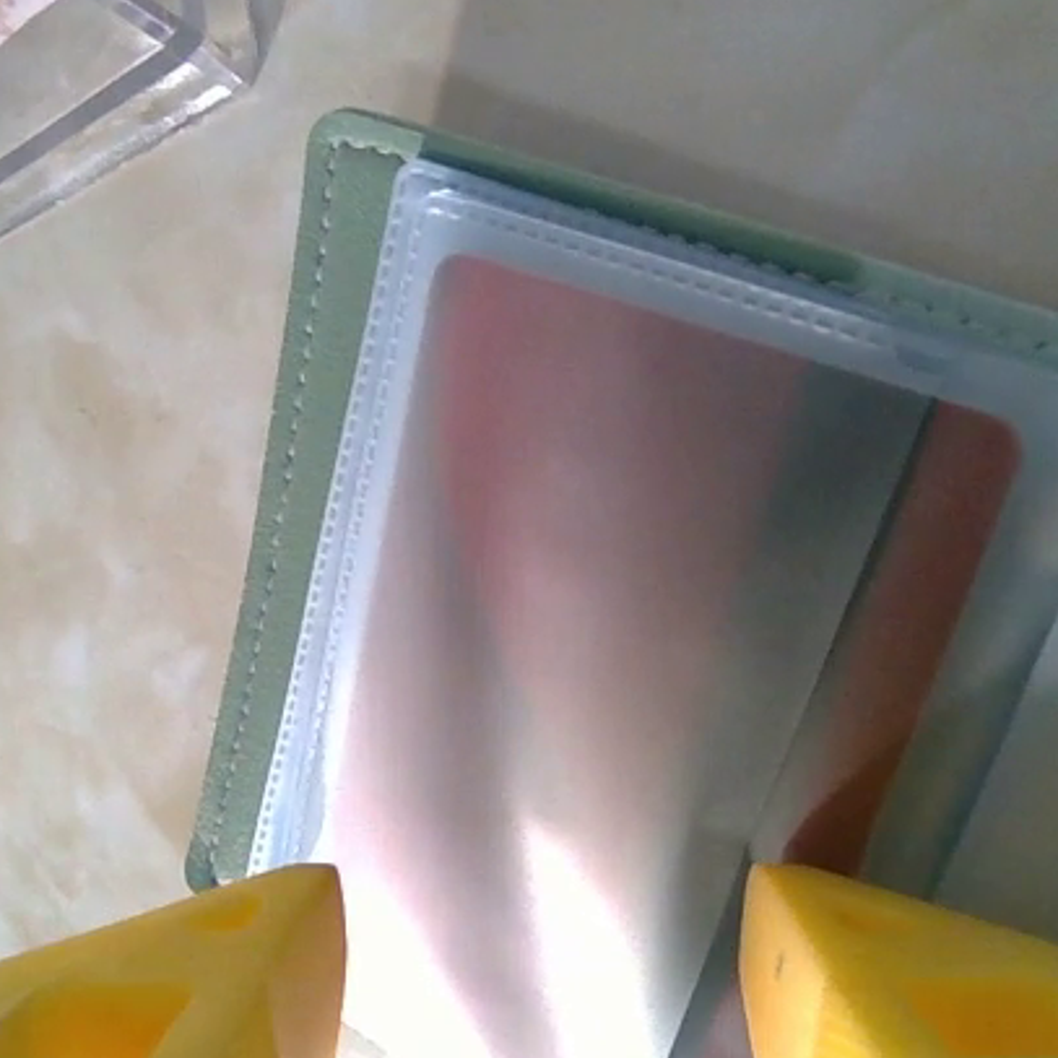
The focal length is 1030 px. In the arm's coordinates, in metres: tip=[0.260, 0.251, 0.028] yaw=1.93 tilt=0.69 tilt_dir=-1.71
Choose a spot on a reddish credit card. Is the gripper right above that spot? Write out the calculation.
Reddish credit card: pixel (570, 651)
Spot straight below the gripper: (603, 879)
Gap right in the picture ≈ -0.003 m
Gap up in the picture ≈ 0.023 m
Picture right, in the arm's axes = (cos(yaw), sin(yaw)) = (cos(1.93), sin(1.93)) = (-0.352, 0.936)
Picture up, in the arm's axes = (-sin(yaw), cos(yaw)) = (-0.936, -0.352)
Move = gap right · picture right + gap up · picture up = -0.003 · (-0.352, 0.936) + 0.023 · (-0.936, -0.352) = (-0.020, -0.011) m
Target = tip + move = (0.260, 0.251) + (-0.020, -0.011) = (0.240, 0.240) m
Distance to move = √((-0.020)² + (-0.011)²) = 0.023 m
Lined up (within 0.02 m)? 0.023 ≥ 0.02, so no
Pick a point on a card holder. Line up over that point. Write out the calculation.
Card holder: pixel (297, 495)
Spot straight below the gripper: (603, 879)
Gap right in the picture ≈ -0.041 m
Gap up in the picture ≈ 0.036 m
Picture right, in the arm's axes = (cos(yaw), sin(yaw)) = (cos(1.93), sin(1.93)) = (-0.352, 0.936)
Picture up, in the arm's axes = (-sin(yaw), cos(yaw)) = (-0.936, -0.352)
Move = gap right · picture right + gap up · picture up = -0.041 · (-0.352, 0.936) + 0.036 · (-0.936, -0.352) = (-0.019, -0.051) m
Target = tip + move = (0.260, 0.251) + (-0.019, -0.051) = (0.241, 0.200) m
Distance to move = √((-0.019)² + (-0.051)²) = 0.054 m
Lined up already (within 0.02 m)? 0.054 ≥ 0.02, so no
